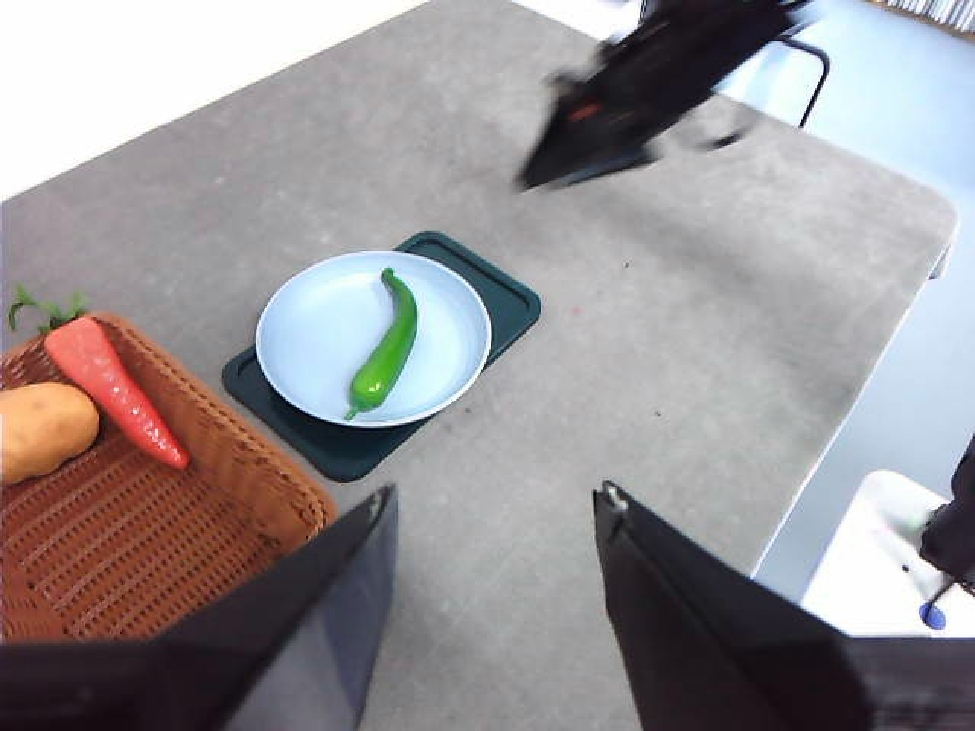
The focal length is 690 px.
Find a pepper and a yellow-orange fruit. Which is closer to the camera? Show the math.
Pepper: pixel (384, 347), depth ≈ 60.1 cm
Yellow-orange fruit: pixel (44, 431), depth ≈ 48.4 cm
Compare the depths: 48.4 < 60.1
Closer: yellow-orange fruit
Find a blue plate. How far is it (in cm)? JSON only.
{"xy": [306, 326], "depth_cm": 63.2}
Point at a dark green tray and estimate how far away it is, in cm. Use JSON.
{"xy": [495, 297], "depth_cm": 67.1}
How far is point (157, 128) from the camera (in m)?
0.805
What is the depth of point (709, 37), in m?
0.398
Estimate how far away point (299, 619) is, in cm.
8.3
